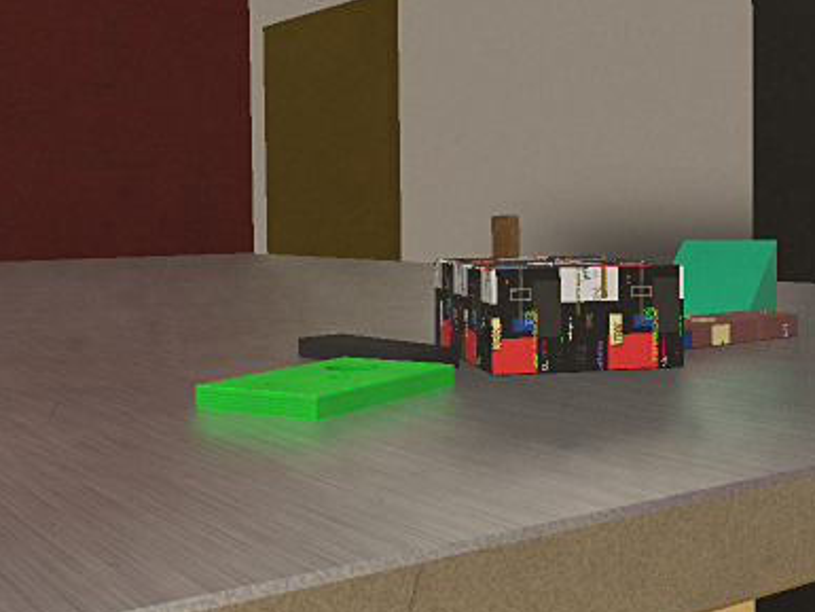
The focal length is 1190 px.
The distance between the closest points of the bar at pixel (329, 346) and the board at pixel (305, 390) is 2.0 centimetres.
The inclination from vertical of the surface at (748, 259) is 59 deg.
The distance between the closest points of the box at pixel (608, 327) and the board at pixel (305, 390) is 2.7 centimetres.
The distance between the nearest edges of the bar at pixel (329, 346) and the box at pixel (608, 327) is 0.7 centimetres.
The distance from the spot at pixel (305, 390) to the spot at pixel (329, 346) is 13.9 centimetres.
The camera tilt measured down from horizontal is 5 deg.
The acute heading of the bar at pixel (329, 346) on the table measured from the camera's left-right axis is 51 deg.
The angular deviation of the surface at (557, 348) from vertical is 0 deg.
